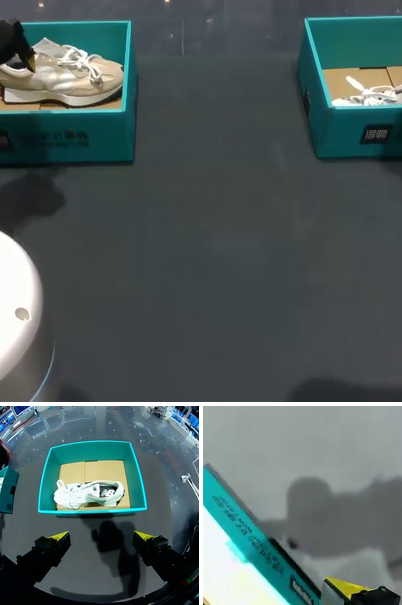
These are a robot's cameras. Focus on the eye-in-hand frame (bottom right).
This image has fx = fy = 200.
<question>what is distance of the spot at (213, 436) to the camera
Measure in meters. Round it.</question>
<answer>0.32 meters</answer>
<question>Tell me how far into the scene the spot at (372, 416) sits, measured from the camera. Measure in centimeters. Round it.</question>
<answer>34 centimeters</answer>
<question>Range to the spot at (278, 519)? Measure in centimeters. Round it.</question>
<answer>32 centimeters</answer>
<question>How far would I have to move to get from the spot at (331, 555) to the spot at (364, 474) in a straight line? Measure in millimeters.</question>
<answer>151 millimeters</answer>
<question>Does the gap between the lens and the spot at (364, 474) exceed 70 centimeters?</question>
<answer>no</answer>
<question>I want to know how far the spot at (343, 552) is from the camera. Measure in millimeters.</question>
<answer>328 millimeters</answer>
